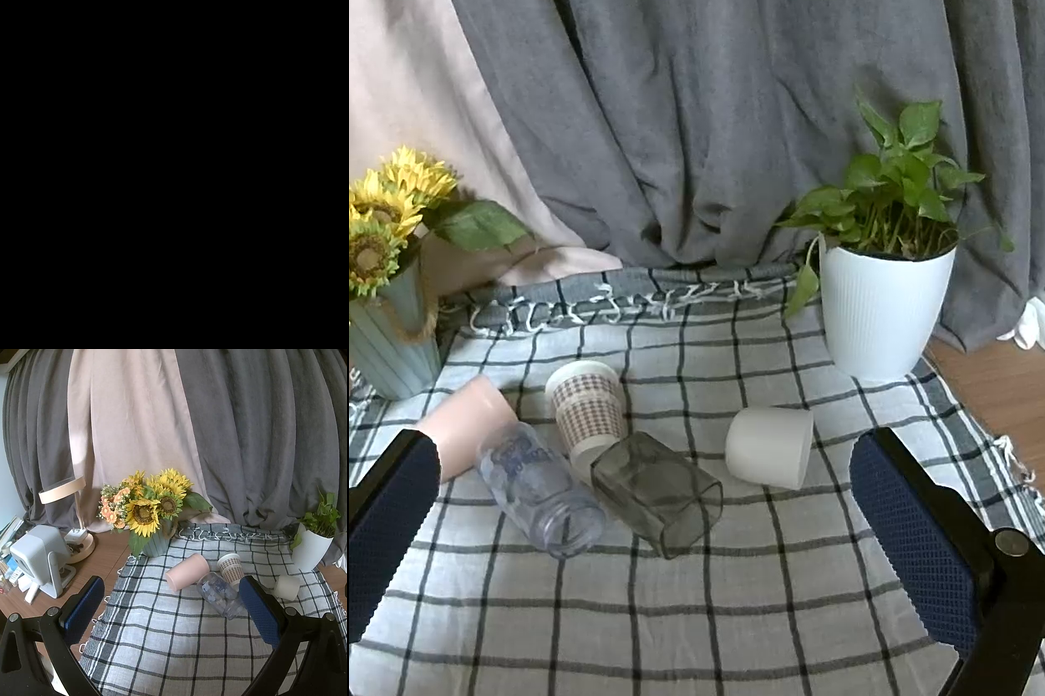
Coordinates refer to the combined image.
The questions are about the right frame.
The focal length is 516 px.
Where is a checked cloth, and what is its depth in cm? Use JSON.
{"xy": [637, 649], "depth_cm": 29.9}
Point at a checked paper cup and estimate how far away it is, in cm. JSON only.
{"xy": [586, 412], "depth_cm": 44.2}
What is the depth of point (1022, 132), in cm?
36.4
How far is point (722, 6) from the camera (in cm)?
42.7
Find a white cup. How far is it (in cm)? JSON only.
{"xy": [771, 441], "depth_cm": 38.7}
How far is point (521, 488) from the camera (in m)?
0.364
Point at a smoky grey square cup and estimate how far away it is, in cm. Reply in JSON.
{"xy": [662, 491], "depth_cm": 36.4}
